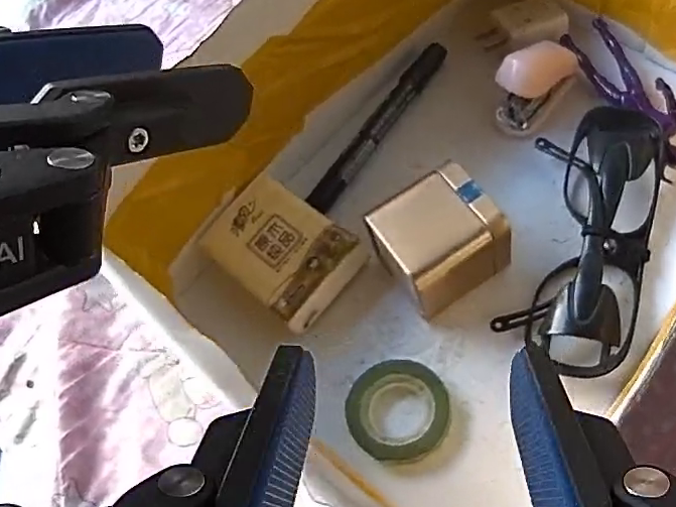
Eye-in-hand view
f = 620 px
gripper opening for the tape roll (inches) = 2
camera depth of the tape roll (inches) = 11
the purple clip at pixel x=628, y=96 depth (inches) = 13
